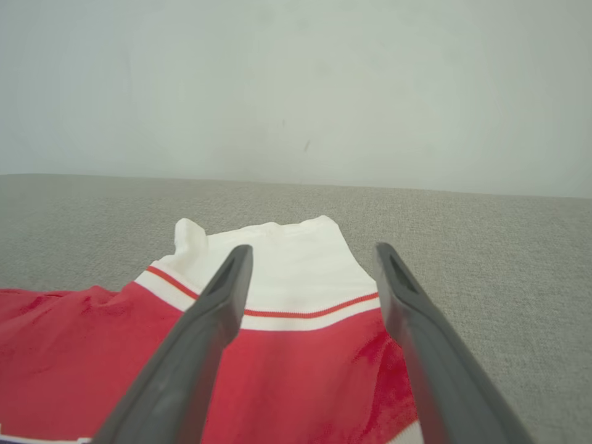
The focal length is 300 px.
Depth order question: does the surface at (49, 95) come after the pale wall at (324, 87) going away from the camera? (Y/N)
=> Y
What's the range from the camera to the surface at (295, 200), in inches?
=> 12.1 in
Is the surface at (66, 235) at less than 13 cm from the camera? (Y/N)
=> N
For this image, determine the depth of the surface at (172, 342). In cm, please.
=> 7.1 cm
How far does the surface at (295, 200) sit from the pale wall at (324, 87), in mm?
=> 206 mm
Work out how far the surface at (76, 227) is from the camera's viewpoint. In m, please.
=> 0.288 m
